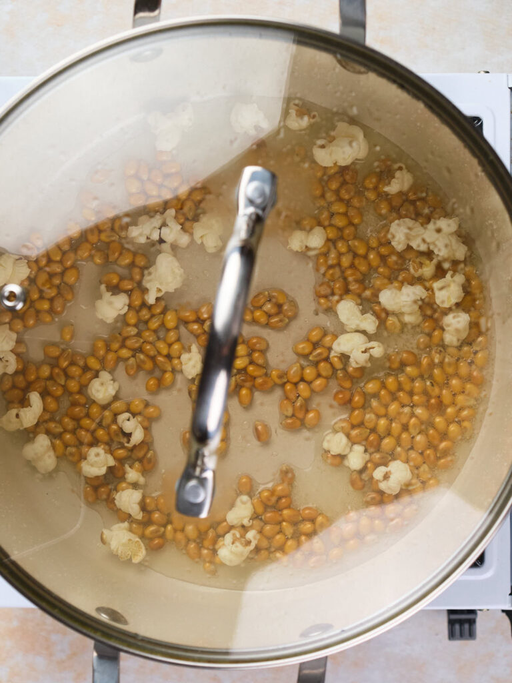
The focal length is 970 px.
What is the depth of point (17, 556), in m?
0.422
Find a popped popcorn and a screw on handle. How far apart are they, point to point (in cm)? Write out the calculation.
Popped popcorn: pixel (429, 237), depth ≈ 43.5 cm
Screw on handle: pixel (223, 341), depth ≈ 32.3 cm
Difference in the image plane ≈ 10.0 cm
Depth difference = 43.5 − 32.3 = 11.2 cm
Distance = √(difference in the image plane² + depth difference²) = √(10.0² + 11.2²) = 15.0 cm
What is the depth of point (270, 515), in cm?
43.3
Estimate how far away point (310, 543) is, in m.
0.435
